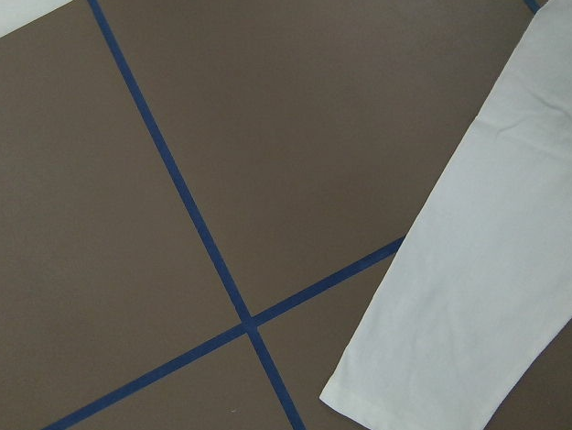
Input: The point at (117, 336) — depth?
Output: 39.6 cm
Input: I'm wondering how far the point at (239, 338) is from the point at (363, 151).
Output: 21.3 cm
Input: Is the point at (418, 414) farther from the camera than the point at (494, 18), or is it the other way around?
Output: the point at (494, 18)
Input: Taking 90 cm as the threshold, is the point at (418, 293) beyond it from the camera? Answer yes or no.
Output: no
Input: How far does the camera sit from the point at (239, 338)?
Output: 38.9 cm
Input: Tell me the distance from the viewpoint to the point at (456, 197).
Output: 40.0 cm
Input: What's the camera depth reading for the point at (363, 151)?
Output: 41.5 cm
